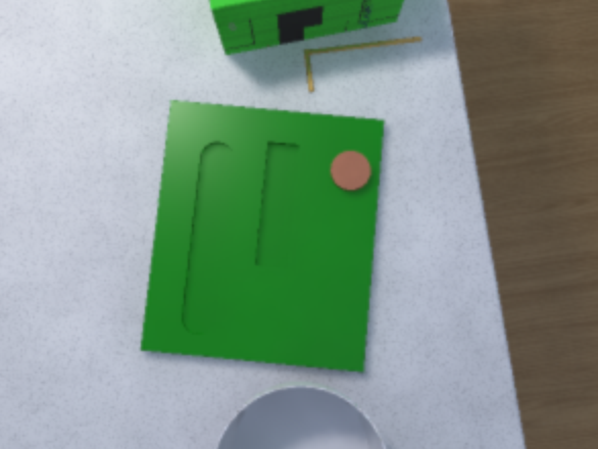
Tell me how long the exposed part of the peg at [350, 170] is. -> 0.006 m
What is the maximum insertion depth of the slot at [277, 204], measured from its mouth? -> 0.005 m
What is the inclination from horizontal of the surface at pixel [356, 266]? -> 0°
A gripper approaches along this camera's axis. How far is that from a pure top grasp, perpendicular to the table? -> 7°
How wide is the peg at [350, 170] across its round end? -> 0.027 m
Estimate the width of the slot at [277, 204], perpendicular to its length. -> 0.022 m
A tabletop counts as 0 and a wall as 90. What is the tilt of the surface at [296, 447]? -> 0°
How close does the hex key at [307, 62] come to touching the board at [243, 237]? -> 0.017 m
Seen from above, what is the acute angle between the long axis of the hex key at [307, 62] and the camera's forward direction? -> 83°
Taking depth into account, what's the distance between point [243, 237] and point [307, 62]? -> 0.135 m
